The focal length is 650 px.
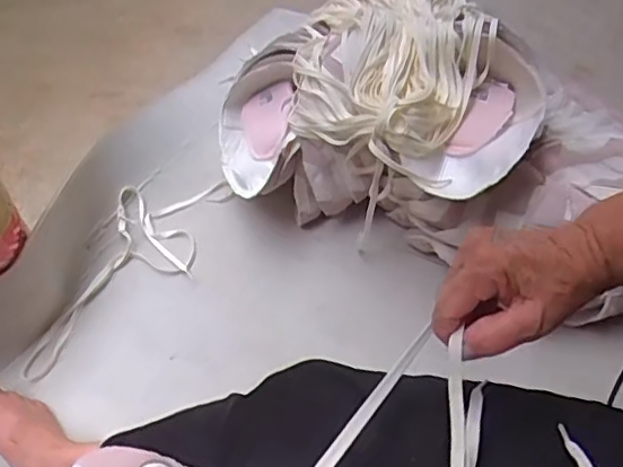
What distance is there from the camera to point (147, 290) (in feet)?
2.859

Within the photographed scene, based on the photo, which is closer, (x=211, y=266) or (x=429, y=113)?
(x=429, y=113)

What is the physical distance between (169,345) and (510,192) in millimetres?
472

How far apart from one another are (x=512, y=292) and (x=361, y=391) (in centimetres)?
12.0

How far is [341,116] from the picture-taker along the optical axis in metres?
0.790

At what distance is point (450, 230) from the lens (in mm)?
819

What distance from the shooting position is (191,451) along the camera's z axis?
52.1 cm

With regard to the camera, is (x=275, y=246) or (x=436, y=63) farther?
(x=275, y=246)

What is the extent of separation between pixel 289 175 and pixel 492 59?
0.964 feet

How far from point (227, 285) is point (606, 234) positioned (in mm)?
563

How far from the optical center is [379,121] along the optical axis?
74.8 centimetres

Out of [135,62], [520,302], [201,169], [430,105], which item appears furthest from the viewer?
[135,62]

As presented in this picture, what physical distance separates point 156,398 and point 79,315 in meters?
0.158

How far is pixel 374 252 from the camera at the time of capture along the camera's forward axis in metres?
0.905

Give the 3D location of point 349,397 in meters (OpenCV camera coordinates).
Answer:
(0.025, 0.109, 0.431)

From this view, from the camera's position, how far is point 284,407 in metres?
0.471

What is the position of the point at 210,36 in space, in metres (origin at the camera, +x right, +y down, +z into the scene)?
(-0.190, -0.370, 1.218)

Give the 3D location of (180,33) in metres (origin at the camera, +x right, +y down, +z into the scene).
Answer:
(-0.240, -0.366, 1.184)

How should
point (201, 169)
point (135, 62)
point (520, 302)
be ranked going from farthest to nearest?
point (135, 62) > point (201, 169) > point (520, 302)

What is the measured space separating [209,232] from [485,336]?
58.0cm

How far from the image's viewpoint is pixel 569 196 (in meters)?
0.793

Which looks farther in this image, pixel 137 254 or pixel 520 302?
pixel 137 254

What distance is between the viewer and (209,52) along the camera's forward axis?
1191 mm
